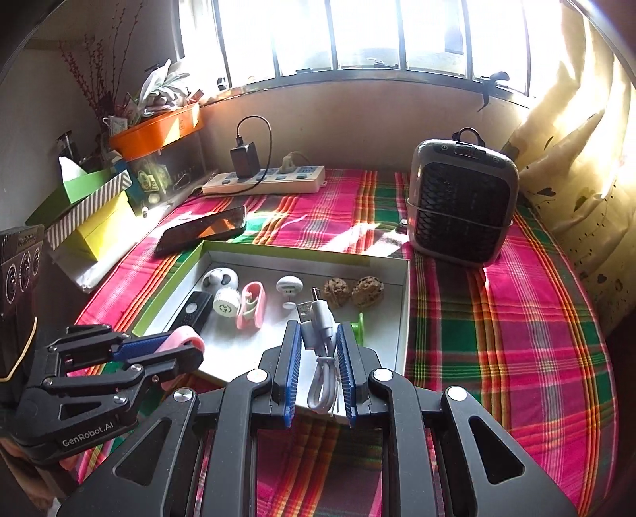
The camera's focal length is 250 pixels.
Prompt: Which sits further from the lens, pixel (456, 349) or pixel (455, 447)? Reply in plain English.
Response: Measured from the camera, the farther of pixel (455, 447) and pixel (456, 349) is pixel (456, 349).

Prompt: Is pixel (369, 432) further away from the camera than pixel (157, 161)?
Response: No

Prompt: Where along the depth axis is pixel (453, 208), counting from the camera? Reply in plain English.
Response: Pixel (453, 208) sits 21.0 cm from the camera.

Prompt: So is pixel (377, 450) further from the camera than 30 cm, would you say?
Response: No

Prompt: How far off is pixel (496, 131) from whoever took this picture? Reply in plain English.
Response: Seen from the camera, pixel (496, 131) lies at a depth of 33.3 cm.

